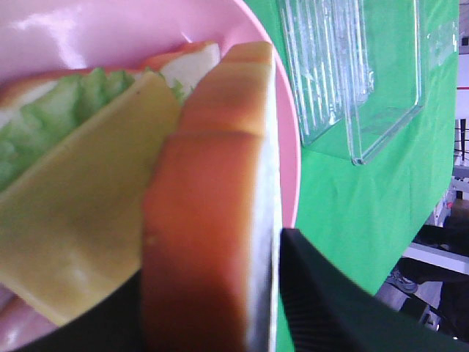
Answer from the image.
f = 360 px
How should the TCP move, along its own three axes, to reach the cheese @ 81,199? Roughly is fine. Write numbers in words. left: two inches; up: one inch; forward: zero inches
